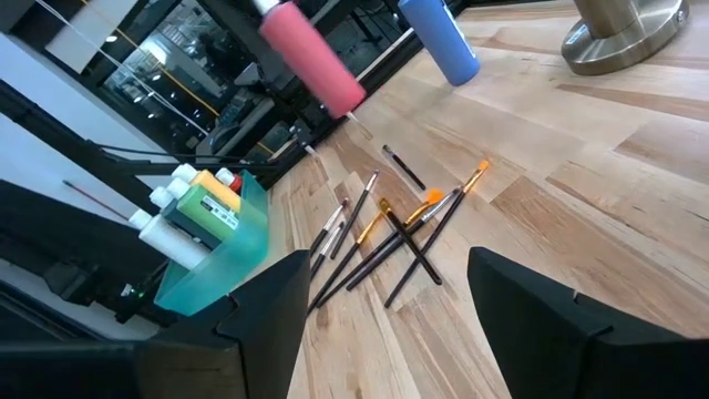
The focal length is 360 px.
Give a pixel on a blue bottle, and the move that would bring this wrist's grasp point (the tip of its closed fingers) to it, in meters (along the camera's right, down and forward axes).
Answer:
(439,40), offset (0.090, -0.226, 0.358)

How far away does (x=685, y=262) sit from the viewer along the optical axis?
19.5 centimetres

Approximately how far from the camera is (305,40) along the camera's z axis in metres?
0.402

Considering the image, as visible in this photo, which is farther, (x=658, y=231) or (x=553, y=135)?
(x=553, y=135)

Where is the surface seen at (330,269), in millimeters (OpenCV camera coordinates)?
(-36, 81, 413)

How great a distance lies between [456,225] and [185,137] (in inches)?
149.04

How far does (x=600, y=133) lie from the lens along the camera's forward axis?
0.949 feet

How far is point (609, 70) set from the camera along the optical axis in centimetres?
32.5

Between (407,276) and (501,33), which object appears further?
(501,33)

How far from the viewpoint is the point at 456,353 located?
9.73 inches

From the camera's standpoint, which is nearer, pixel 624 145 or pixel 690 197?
pixel 690 197

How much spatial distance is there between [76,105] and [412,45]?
3689 millimetres

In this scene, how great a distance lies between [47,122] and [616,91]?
0.832m

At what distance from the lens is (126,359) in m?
0.035

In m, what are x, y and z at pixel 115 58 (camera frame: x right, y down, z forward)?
(-2.311, -1.322, 3.327)

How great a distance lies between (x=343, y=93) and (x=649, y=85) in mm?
294

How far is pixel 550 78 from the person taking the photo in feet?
1.251

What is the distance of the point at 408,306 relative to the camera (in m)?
0.303
